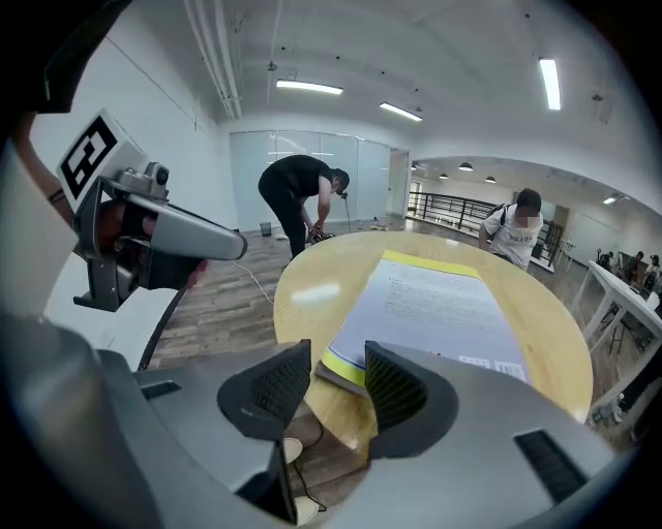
Prompt: How far off is point x=347, y=224 from whoever took this picture? Roughly is fine.
Response: 12 feet

Prompt: quick q: point x=425, y=225 under 9.7 feet from the cam? Return a boolean.
Response: false

Prompt: Give me the range from the camera to point x=330, y=145. Roughly is fine.
Response: 10 feet

Prompt: Which is at less depth: point x=278, y=242 or point x=405, y=372?
Response: point x=405, y=372

Prompt: Which is the far one, point x=452, y=265 or point x=216, y=351?
Response: point x=216, y=351

